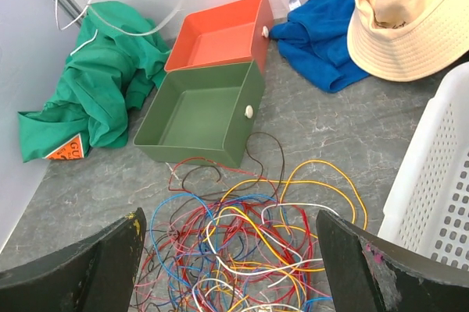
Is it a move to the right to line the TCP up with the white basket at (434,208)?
yes
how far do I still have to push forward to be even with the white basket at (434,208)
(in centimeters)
11.6 cm
